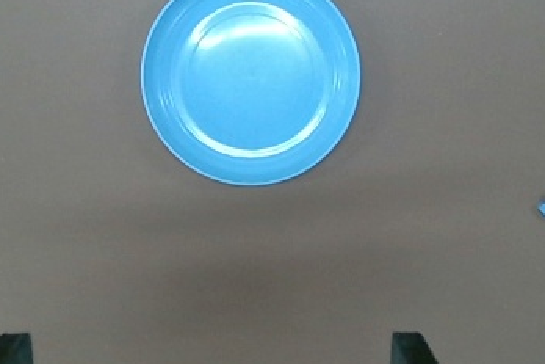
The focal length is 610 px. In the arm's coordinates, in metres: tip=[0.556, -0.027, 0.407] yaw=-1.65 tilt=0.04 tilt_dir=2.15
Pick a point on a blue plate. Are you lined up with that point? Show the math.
Blue plate: at (249, 54)
Spot straight below the gripper: (257, 133)
Error right in the picture ≈ -0.006 m
Error up in the picture ≈ 0.073 m
Picture right, in the arm's axes = (cos(yaw), sin(yaw)) = (cos(-1.65), sin(-1.65)) = (-0.079, -0.997)
Picture up, in the arm's axes = (-sin(yaw), cos(yaw)) = (0.997, -0.079)
Move = error right * picture right + error up * picture up = -0.006 * (-0.079, -0.997) + 0.073 * (0.997, -0.079) = (0.073, 0.000) m
Goal = tip + move = (0.556, -0.027) + (0.073, 0.000) = (0.629, -0.027) m
Length of the move = sqrt(0.073^2 + 0.000^2) = 0.073 m
Lined up (within 0.02 m)? 0.073 >= 0.02, so no
